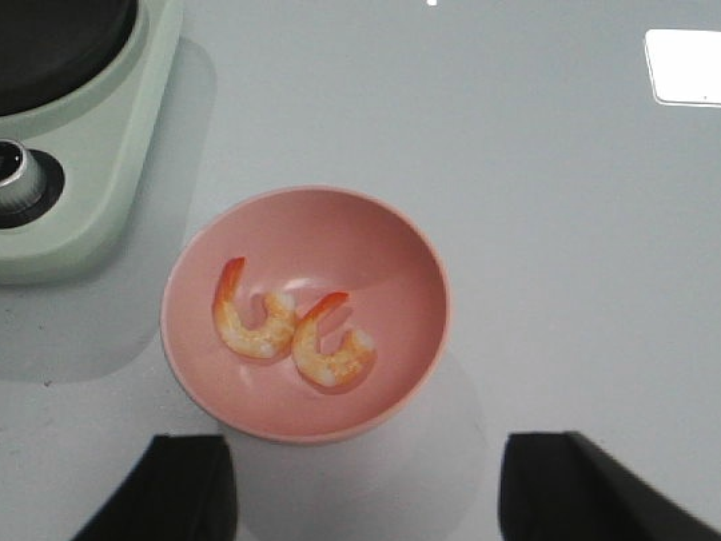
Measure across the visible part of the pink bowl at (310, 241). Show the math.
Physical size ≈ 13.2 cm
Edge pixels: (162, 315), (449, 315)
Size in the image = 449 - 162 = 287 px
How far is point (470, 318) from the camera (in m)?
0.367
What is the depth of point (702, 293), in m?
0.370
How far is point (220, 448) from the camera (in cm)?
10.3
